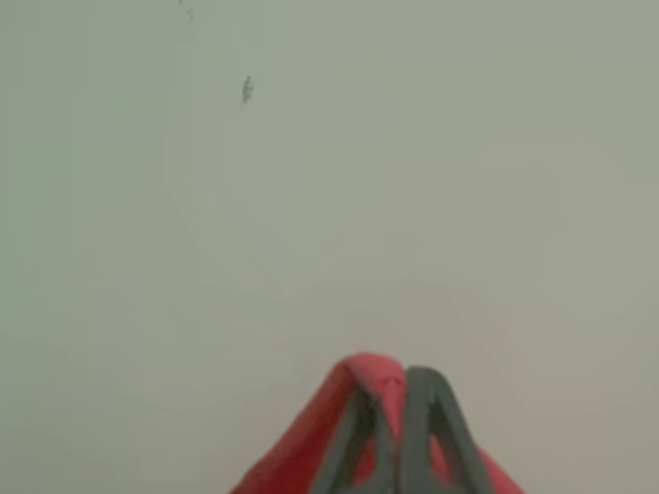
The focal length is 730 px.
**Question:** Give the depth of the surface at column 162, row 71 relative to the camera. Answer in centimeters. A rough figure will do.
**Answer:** 29 cm

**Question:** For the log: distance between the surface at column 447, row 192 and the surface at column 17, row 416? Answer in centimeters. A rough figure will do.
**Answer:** 21 cm

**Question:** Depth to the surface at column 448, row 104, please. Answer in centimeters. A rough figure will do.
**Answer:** 33 cm

